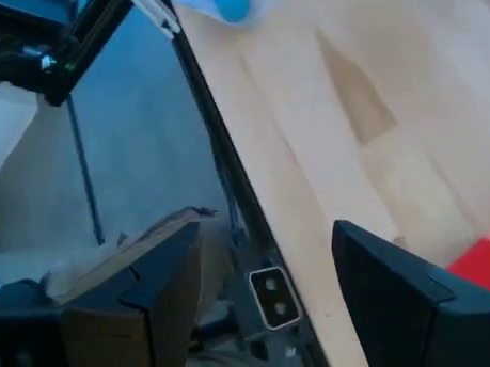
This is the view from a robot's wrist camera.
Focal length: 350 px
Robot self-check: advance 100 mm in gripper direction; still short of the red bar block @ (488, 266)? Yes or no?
no
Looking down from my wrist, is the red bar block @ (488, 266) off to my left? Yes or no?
no
